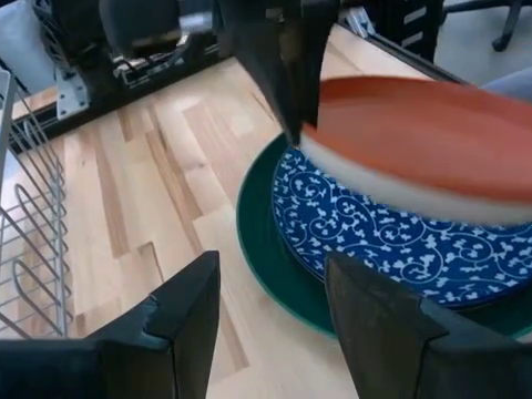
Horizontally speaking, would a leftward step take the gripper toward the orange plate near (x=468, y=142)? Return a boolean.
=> false
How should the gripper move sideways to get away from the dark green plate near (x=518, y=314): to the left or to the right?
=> left
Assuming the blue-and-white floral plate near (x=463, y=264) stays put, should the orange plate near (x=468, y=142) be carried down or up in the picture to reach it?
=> down
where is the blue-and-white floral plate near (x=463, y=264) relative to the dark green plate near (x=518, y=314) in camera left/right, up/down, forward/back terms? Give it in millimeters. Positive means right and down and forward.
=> [-17, -25, 24]
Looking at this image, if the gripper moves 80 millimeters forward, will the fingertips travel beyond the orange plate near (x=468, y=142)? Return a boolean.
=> false
